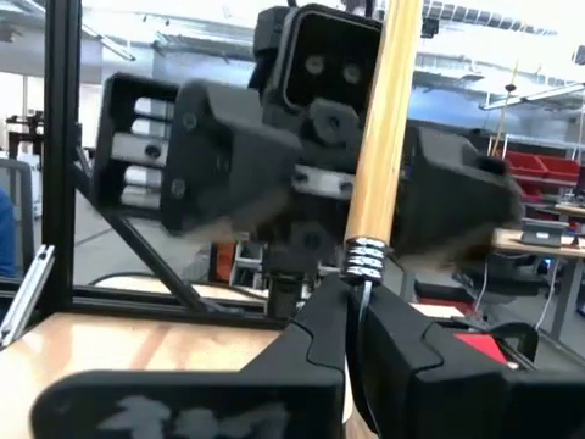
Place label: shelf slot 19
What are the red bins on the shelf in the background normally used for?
They are normally used for storing and sorting parts or small items.

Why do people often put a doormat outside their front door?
They use it so people can wipe dirt and water off their shoes before coming inside.

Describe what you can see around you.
You are in a bright workshop or lab with exposed ducts on the ceiling and a light wooden work surface nearby. A blurry black robotic mechanism fills much of the view, and your own black gripper fingers are at the bottom. Shelving and desks can be seen further back.

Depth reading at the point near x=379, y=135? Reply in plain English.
Looks like 0.10 meters.

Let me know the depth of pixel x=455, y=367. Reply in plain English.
The camera is 0.06 meters from pixel x=455, y=367.

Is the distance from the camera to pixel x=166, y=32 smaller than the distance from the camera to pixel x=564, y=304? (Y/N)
N

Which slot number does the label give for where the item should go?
The item should go in shelf slot 19.

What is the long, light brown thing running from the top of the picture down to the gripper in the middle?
A wooden stick or handle

